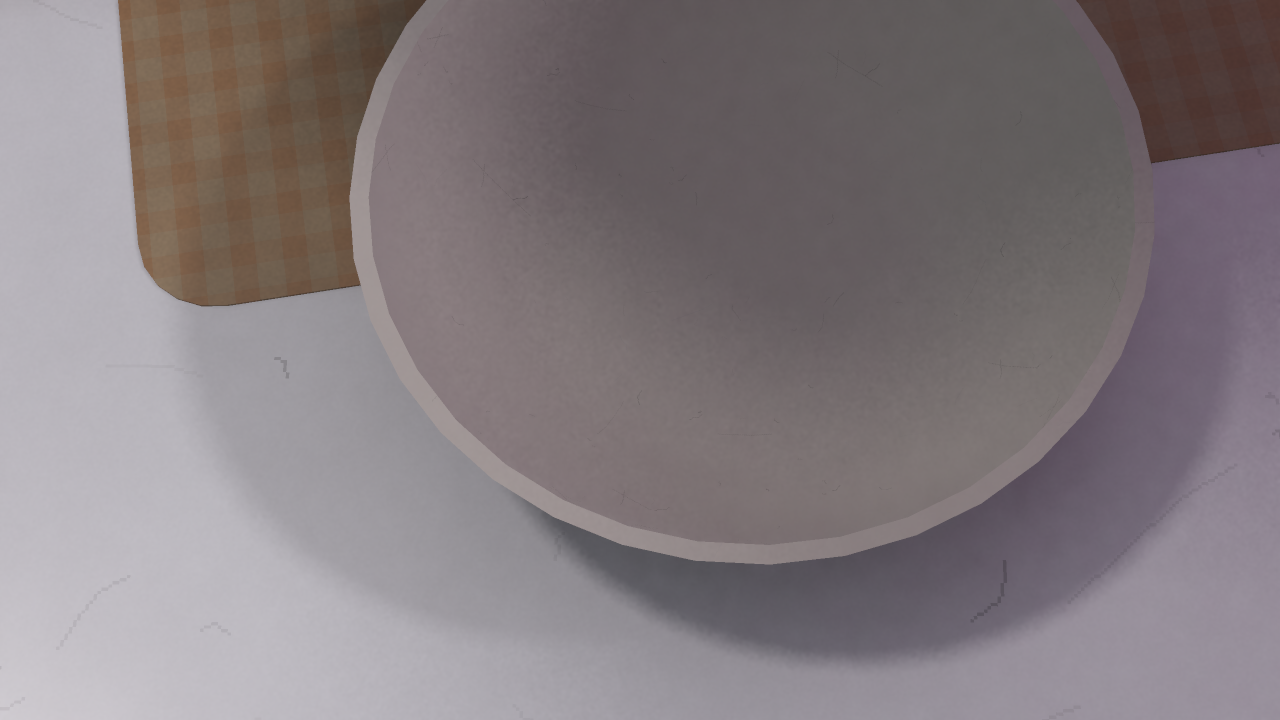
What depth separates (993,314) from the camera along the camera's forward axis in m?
0.378

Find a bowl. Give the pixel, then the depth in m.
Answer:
(752, 255), 0.389 m

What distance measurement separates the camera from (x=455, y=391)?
35.8cm

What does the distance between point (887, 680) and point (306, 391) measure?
0.106m

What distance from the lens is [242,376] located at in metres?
0.387

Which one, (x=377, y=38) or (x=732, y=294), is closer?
(x=732, y=294)

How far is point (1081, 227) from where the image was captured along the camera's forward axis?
37.1cm

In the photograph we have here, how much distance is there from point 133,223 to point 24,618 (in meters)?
0.071

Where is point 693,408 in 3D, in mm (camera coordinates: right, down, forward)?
(9, 8, 378)

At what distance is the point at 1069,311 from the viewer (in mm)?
366

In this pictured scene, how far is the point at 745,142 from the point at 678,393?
4.8 cm

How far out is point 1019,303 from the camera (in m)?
0.376

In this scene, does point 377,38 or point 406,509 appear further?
point 377,38

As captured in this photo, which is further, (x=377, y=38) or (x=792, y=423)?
(x=377, y=38)

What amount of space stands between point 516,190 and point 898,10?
2.81 inches

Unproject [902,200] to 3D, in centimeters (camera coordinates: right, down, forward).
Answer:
(4.4, -2.7, 39.3)

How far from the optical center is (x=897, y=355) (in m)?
0.381

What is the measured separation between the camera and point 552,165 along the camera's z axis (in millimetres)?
395
